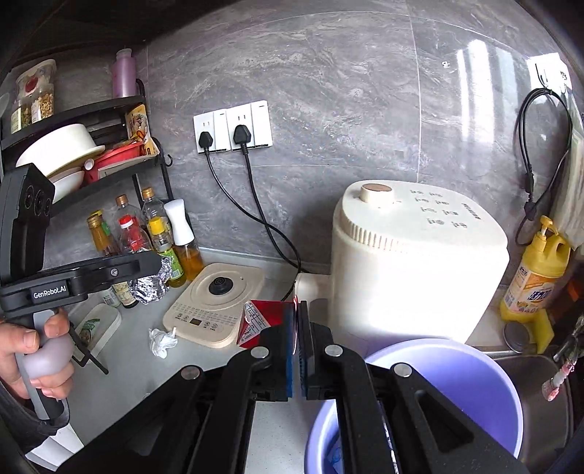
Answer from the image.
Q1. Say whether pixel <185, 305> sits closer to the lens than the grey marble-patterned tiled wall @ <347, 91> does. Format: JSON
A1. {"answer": false}

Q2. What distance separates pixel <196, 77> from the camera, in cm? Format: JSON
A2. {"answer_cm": 33.4}

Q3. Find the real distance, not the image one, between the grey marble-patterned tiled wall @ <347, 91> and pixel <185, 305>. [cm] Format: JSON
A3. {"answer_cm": 50.7}

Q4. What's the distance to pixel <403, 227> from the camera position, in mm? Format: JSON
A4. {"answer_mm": 173}

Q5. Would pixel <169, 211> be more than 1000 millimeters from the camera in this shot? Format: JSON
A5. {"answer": false}

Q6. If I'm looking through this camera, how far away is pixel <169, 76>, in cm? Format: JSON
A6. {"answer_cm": 34.1}

